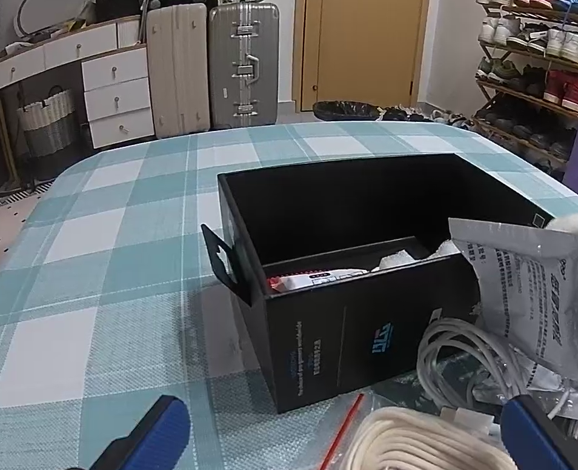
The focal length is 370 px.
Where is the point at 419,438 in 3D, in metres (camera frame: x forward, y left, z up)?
(0.115, -0.046, -0.074)

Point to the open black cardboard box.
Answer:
[349,275]

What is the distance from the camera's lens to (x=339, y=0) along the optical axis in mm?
2067

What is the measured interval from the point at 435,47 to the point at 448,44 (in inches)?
6.62

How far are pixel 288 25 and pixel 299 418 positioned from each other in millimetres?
2410

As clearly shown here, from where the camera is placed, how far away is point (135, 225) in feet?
1.062

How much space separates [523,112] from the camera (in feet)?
4.843

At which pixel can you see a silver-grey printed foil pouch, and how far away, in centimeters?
[528, 299], 12.9 centimeters

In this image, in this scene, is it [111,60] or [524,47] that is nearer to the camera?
[524,47]

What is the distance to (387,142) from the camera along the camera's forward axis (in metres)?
0.517

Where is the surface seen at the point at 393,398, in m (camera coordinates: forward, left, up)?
(0.167, -0.051, -0.081)

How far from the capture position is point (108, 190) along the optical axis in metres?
0.400

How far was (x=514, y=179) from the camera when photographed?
1.396ft

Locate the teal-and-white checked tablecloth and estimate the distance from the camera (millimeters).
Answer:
(106, 263), 274 millimeters

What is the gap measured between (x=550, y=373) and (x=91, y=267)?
1.039 feet

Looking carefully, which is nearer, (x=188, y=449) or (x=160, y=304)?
(x=188, y=449)

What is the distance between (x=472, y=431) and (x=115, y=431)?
166mm

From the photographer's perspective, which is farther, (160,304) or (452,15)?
(452,15)

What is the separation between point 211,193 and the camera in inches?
14.67

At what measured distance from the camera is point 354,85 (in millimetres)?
2431
